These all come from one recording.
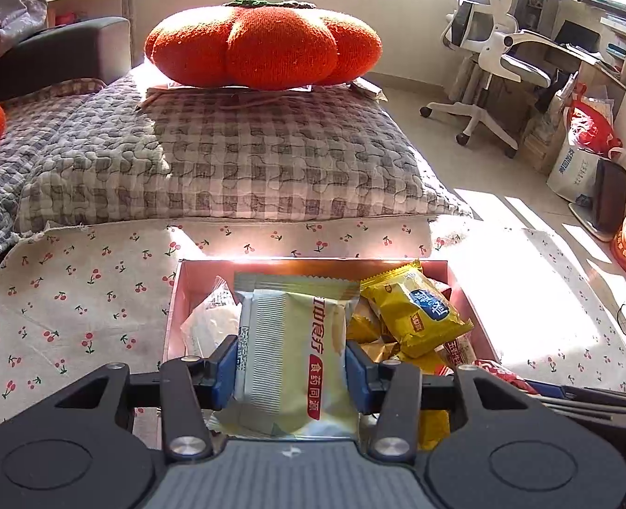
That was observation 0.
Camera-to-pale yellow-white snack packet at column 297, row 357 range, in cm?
14.0 cm.
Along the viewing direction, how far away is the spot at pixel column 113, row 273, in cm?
29.6 cm.
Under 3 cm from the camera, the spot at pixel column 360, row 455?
No.
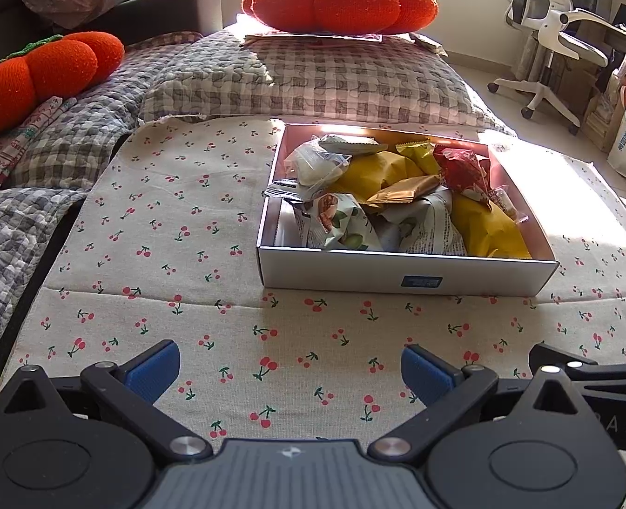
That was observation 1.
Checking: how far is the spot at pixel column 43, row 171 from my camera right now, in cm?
33.7 cm.
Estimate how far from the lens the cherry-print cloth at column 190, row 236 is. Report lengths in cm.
30.9 cm.
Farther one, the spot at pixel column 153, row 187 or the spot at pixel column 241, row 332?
The spot at pixel column 153, row 187.
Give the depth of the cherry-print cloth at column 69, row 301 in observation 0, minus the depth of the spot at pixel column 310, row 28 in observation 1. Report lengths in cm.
-24.6 cm.
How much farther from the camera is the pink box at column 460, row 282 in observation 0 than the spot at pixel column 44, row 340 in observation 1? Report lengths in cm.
8.3 cm.
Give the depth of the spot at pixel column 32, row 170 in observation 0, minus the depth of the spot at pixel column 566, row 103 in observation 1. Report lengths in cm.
-115.3 cm.
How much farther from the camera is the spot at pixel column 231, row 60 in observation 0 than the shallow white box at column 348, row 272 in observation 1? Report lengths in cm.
10.9 cm.
